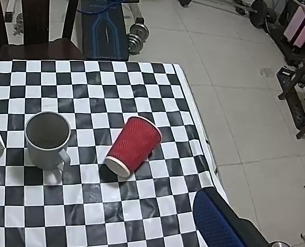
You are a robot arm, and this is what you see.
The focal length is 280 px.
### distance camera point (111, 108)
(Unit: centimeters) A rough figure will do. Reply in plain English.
The camera sees point (111, 108) at a depth of 69 cm.

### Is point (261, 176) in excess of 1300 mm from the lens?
Yes.

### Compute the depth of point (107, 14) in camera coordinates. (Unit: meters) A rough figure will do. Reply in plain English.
The range from the camera to point (107, 14) is 1.83 m.

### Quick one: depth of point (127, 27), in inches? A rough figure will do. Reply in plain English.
In this image, the depth of point (127, 27) is roughly 79 in.

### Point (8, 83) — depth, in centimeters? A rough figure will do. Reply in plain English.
The distance from the camera to point (8, 83) is 63 cm.

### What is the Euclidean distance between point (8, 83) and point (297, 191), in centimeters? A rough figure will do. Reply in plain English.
Measured point to point, point (8, 83) and point (297, 191) are 185 cm apart.

